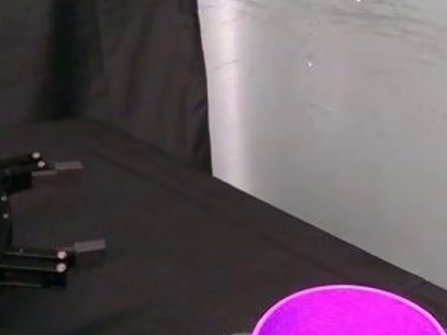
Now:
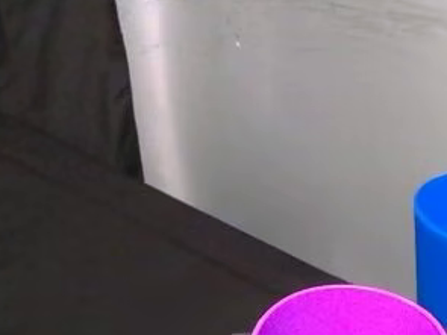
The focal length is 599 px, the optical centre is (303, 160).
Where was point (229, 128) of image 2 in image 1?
[296, 140]
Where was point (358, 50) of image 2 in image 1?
[425, 73]
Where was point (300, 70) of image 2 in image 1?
[369, 89]
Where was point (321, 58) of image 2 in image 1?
[390, 79]
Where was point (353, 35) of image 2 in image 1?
[422, 59]
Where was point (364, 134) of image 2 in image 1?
[427, 150]
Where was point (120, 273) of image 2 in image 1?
[227, 263]
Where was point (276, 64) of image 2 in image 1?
[346, 83]
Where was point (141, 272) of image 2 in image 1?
[245, 263]
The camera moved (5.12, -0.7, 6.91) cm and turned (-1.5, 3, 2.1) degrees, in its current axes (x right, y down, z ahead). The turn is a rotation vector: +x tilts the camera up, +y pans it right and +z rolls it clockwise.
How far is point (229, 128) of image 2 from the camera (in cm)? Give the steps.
In image 1: (296, 140)
Lens distortion: small
Corrected for the turn = (296, 140) rotated by (1.5, -3, -2.1) degrees = (264, 125)
Parallax in x = 264 - 229 = 35 px
Pixels from centre = 264 - 303 = -39 px
Depth = (focal length * move right - pixels from centre * move ahead) / parallax = (599 * 5.12 - (-39) * 6.91) / 35 = (3066.88 - (-269.49)) / 35 = 3336.37 / 35 = 95.3 cm
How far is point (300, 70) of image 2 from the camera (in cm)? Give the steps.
In image 1: (369, 89)
Lens distortion: small
Corrected for the turn = (369, 89) rotated by (1.5, -3, -2.1) degrees = (335, 72)
Parallax in x = 335 - 300 = 35 px
Pixels from centre = 335 - 303 = 32 px
Depth = (focal length * move right - pixels from centre * move ahead) / parallax = (599 * 5.12 - 32 * 6.91) / 35 = (3066.88 - 221.12) / 35 = 2845.76 / 35 = 81.3 cm
